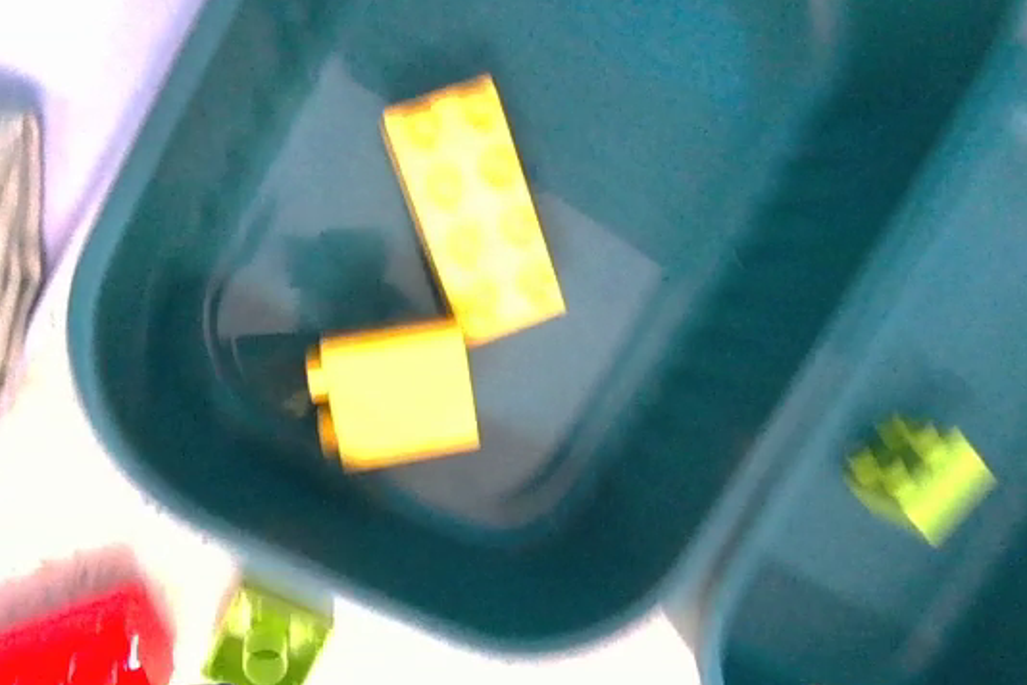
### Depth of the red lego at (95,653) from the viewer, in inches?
8.3 inches

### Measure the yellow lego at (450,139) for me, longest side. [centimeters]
6.7 centimeters

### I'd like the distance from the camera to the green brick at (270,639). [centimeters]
22.5 centimeters

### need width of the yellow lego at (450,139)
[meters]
0.033 meters

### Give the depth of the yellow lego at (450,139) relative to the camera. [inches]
7.9 inches

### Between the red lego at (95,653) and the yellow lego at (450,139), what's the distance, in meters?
0.175 meters

